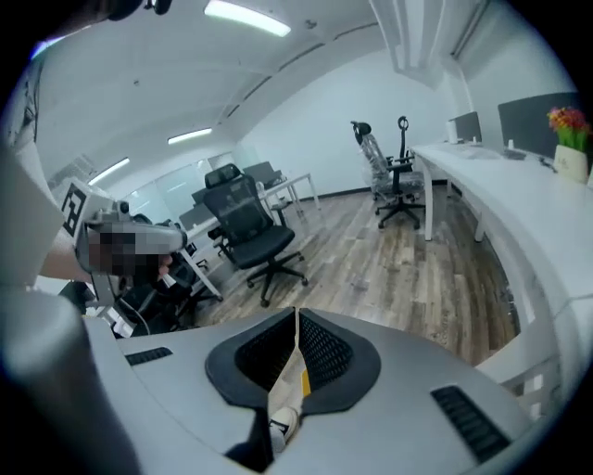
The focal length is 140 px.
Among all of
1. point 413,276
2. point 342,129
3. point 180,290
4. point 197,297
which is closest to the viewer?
point 413,276

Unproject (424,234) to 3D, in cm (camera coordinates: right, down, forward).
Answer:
(121.7, -6.4, 106.1)

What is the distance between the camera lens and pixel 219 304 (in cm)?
132.1

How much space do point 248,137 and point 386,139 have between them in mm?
3676

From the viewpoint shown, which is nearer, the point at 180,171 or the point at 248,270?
the point at 248,270

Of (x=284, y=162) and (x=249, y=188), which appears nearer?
(x=249, y=188)

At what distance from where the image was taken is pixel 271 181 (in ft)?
7.55

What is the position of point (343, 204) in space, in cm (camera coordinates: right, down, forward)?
(86.4, -68.2, 250.9)

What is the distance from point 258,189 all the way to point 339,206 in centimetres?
153.4

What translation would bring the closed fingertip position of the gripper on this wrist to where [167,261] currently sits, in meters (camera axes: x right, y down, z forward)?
(-0.177, -0.024, 0.048)

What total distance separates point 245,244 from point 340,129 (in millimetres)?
2709

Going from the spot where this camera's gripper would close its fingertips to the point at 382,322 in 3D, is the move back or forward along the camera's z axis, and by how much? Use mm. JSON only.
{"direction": "forward", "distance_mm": 557}

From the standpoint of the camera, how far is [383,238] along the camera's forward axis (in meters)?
1.27

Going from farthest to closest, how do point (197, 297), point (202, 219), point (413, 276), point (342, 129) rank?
point (342, 129) > point (202, 219) > point (197, 297) > point (413, 276)

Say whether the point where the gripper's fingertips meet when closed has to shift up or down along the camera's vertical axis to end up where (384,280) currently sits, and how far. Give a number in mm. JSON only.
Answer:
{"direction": "down", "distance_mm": 232}

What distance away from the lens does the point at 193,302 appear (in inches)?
51.31

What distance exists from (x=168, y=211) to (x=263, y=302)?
3.67 m

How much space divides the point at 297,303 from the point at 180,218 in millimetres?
1766

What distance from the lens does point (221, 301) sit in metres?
1.34

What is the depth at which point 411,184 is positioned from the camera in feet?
3.34

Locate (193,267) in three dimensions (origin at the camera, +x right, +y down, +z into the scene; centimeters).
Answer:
(-105.2, 27.0, 121.2)

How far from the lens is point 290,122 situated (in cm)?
263.0

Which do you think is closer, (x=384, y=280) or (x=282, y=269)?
(x=384, y=280)

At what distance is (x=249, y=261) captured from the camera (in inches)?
37.09

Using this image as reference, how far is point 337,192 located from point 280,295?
2664 millimetres

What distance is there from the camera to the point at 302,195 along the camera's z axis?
12.212 feet

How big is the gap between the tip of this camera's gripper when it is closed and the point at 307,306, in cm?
97.5
